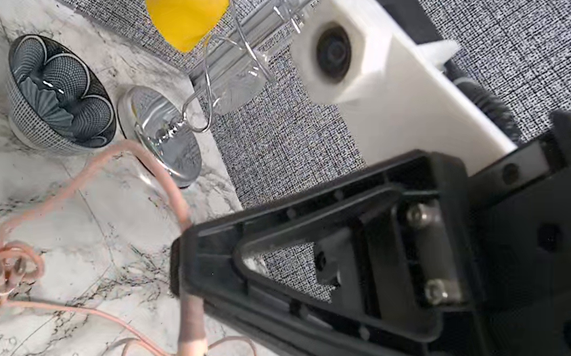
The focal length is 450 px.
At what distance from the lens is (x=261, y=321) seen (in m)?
0.100

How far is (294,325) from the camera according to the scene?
0.332 feet

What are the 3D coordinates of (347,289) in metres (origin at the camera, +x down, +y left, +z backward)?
(0.030, -0.016, -0.131)

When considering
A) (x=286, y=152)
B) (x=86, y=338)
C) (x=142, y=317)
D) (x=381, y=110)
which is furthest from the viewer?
(x=286, y=152)

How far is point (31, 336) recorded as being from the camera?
0.965ft

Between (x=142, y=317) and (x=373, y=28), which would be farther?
(x=142, y=317)

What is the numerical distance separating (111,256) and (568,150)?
1.234ft

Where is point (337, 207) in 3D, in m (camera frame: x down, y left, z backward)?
(0.008, -0.013, -0.123)

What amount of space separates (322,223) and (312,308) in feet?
0.085

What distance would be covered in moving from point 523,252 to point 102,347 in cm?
33.0

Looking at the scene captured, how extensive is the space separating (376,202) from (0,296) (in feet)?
0.856

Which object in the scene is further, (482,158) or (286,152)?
(286,152)

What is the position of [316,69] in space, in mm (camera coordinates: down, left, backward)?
(-36, -10, -171)

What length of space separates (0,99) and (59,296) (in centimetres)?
18.2

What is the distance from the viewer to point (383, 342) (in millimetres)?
112

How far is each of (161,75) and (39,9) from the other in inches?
8.93

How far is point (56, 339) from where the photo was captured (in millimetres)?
312

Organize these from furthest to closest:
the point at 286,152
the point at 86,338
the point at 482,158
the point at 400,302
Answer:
the point at 286,152 > the point at 86,338 > the point at 482,158 > the point at 400,302

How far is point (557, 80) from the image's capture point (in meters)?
0.681

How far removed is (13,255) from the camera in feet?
0.946

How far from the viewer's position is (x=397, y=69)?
15.8 centimetres

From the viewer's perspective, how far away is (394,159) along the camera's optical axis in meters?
0.130
